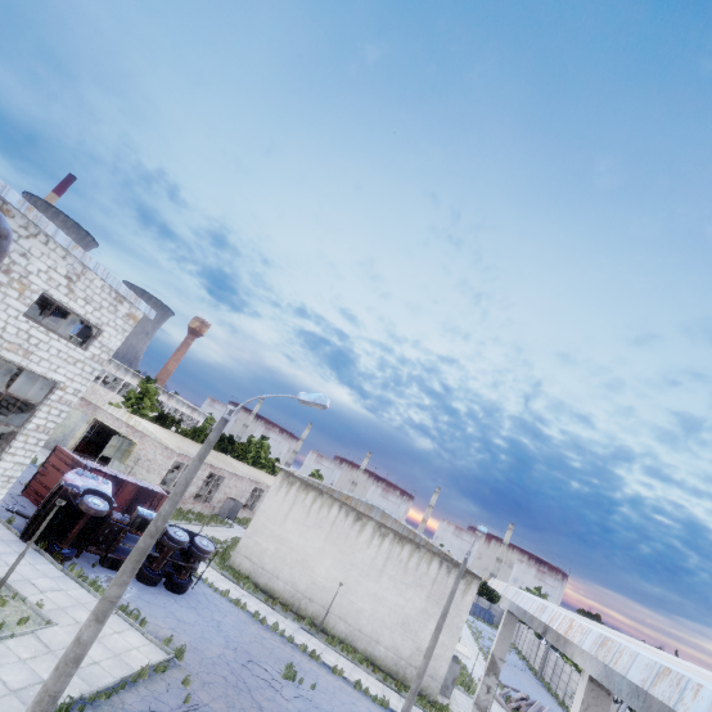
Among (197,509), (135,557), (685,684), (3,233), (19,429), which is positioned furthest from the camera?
(197,509)

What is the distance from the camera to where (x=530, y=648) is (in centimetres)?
6299

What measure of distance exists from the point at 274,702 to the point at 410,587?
43.2 ft

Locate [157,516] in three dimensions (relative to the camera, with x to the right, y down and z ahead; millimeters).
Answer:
(-5039, 4112, 10492)

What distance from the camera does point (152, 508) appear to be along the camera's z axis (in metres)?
26.2

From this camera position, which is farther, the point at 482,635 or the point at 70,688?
the point at 482,635

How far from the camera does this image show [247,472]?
2118 inches

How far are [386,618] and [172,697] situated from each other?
16.7 meters

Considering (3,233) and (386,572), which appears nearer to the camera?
(3,233)

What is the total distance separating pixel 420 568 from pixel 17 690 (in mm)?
22361

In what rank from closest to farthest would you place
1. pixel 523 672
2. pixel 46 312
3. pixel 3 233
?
1. pixel 3 233
2. pixel 46 312
3. pixel 523 672

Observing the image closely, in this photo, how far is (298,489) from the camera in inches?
1235

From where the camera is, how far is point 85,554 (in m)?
20.5

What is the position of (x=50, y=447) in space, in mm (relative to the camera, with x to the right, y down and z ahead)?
(-26243, 8056, 35928)

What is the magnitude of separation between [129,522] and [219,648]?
7418mm

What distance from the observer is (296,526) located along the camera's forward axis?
3024 centimetres

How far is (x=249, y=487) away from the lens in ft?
168

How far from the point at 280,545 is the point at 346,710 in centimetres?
1247

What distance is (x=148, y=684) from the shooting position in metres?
13.7

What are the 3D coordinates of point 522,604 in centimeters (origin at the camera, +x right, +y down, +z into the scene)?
(363, 543, 869)

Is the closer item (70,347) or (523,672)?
(70,347)

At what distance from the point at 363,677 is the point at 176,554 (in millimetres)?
12895

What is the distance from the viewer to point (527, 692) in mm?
41786
